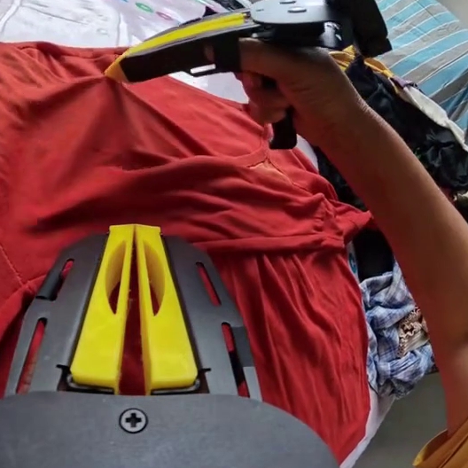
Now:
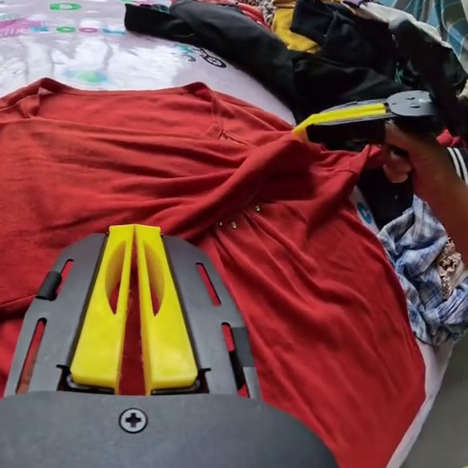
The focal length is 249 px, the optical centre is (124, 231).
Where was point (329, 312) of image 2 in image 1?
[316, 332]
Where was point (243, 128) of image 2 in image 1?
[281, 159]
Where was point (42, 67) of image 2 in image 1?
[123, 35]
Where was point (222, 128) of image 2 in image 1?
[267, 153]
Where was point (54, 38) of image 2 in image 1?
[133, 11]
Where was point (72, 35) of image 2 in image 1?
[149, 14]
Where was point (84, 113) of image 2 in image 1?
[161, 95]
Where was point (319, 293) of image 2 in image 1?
[312, 315]
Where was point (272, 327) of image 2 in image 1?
[280, 331]
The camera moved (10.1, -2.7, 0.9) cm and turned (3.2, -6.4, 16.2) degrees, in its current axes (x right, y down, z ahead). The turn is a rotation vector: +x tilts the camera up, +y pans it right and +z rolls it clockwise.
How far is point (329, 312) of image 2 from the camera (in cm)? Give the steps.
In image 1: (316, 332)
Lens distortion: too large to triangulate
Depth ≈ 25.1 cm
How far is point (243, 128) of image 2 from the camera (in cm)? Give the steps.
In image 1: (281, 159)
Lens distortion: too large to triangulate
Depth ≈ 40.5 cm
